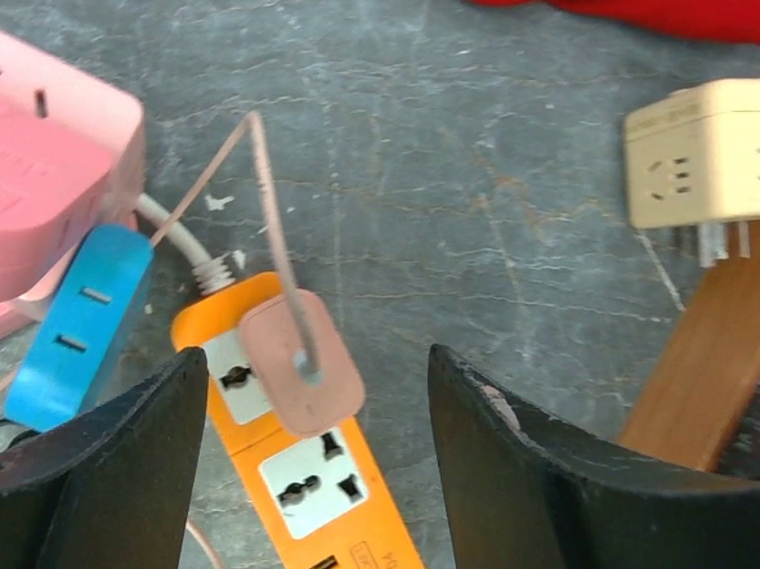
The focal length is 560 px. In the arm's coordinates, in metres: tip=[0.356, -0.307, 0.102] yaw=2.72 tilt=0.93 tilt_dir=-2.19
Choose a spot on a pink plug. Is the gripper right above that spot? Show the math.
Pink plug: pixel (295, 358)
Going straight down, the gripper lands at: (305, 358)
Error right in the image ≈ -0.002 m
Error up in the image ≈ 0.000 m
Image right, in the arm's axes = (cos(yaw), sin(yaw)) = (cos(2.72), sin(2.72)) = (-0.912, 0.409)
Image up, in the arm's axes = (-sin(yaw), cos(yaw)) = (-0.409, -0.912)
Move = error right · image right + error up · image up = -0.002 · (-0.912, 0.409) + 0.000 · (-0.409, -0.912) = (0.002, -0.001) m
New position = tip + move = (0.356, -0.307) + (0.002, -0.001) = (0.358, -0.308) m
Length of the move = √(0.002² + (-0.001)²) = 0.002 m
Lined up (within 0.02 m)? 0.002 < 0.02, so yes
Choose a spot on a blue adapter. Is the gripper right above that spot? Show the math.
Blue adapter: pixel (77, 323)
Going straight down, the gripper lands at: (305, 358)
Error right in the image ≈ -0.059 m
Error up in the image ≈ 0.011 m
Image right, in the arm's axes = (cos(yaw), sin(yaw)) = (cos(2.72), sin(2.72)) = (-0.912, 0.409)
Image up, in the arm's axes = (-sin(yaw), cos(yaw)) = (-0.409, -0.912)
Move = error right · image right + error up · image up = -0.059 · (-0.912, 0.409) + 0.011 · (-0.409, -0.912) = (0.049, -0.034) m
New position = tip + move = (0.356, -0.307) + (0.049, -0.034) = (0.405, -0.341) m
Length of the move = √(0.049² + (-0.034)²) = 0.060 m
Lined up (within 0.02 m)? 0.060 ≥ 0.02, so no
